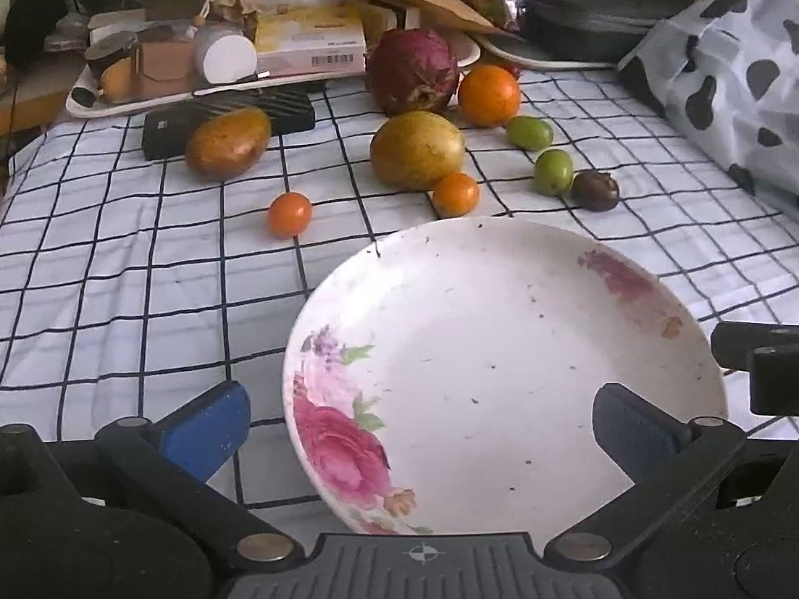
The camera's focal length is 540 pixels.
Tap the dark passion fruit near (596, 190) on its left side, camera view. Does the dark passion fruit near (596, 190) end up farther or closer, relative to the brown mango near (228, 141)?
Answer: farther
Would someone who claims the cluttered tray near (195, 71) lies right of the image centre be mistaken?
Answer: yes
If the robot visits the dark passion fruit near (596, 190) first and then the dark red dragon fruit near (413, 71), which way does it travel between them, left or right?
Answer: left
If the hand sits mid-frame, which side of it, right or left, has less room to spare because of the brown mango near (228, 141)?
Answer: left
